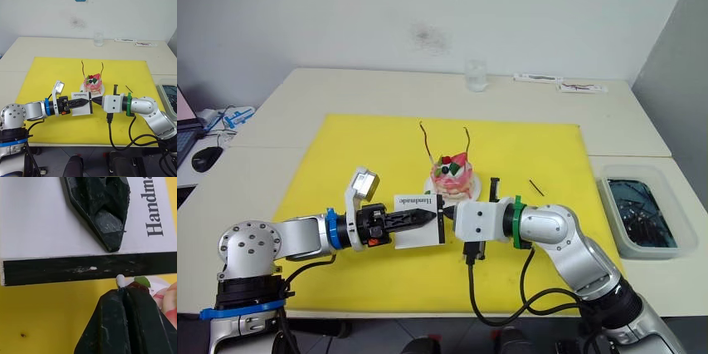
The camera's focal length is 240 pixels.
[INFO] the match seen at x=119, y=280 → the spot at x=131, y=273 length: 0.8 centimetres.
[INFO] camera depth of the match seen at x=119, y=280: 10.7 centimetres.
[INFO] sensor-to-spot at x=131, y=273 distance: 11.2 centimetres.
[INFO] camera depth of the spot at x=87, y=237: 10.8 centimetres.
[INFO] farther from camera (the spot at x=95, y=209 vs the spot at x=67, y=318): The spot at x=67, y=318.
